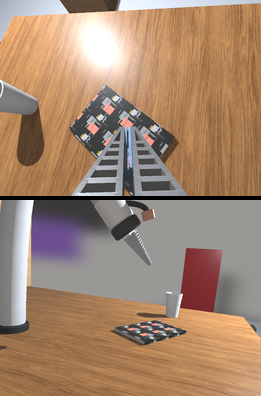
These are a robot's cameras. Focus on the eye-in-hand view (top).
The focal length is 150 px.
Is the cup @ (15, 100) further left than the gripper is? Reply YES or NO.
YES
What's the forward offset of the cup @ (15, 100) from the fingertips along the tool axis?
9.1 in or so.
